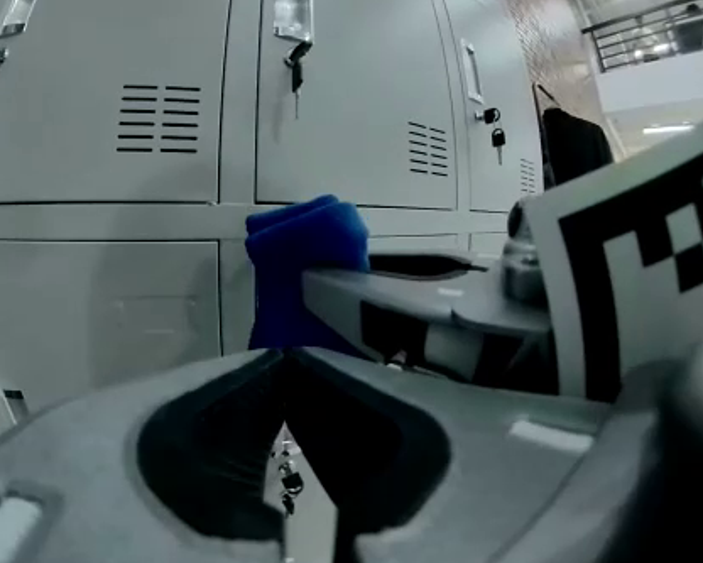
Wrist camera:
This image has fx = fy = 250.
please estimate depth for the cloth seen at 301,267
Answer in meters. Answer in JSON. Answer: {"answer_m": 0.151}
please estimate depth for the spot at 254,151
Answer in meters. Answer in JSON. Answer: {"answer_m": 0.185}
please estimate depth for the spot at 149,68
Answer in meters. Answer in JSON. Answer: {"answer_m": 0.118}
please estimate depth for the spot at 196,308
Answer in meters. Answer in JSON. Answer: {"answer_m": 0.191}
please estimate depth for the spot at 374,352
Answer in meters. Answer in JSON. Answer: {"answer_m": 0.118}
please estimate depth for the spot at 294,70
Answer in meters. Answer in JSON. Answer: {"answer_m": 0.162}
